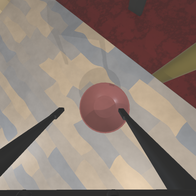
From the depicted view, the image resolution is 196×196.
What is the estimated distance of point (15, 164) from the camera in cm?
27.7

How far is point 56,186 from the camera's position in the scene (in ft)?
0.794

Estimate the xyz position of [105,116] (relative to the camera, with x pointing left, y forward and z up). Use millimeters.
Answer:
(-22, 228, -57)

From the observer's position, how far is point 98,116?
0.753ft

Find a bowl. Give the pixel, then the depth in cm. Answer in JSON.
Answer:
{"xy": [103, 107], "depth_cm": 23.1}

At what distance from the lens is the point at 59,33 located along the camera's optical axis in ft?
0.945

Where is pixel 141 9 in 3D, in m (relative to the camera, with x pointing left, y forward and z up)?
(-0.540, 0.921, 1.100)

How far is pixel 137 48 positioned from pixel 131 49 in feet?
0.268

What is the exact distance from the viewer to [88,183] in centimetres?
22.5

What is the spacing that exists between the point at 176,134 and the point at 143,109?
10.2cm

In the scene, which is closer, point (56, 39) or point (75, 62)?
point (75, 62)

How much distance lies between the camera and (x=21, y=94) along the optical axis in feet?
0.977

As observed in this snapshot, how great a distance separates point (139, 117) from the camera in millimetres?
215

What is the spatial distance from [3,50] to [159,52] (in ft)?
4.489

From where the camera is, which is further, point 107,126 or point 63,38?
point 63,38

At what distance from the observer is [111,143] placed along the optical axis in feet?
0.731

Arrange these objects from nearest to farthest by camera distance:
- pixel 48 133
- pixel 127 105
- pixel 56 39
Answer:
pixel 127 105 → pixel 48 133 → pixel 56 39

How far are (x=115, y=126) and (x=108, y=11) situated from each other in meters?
1.605
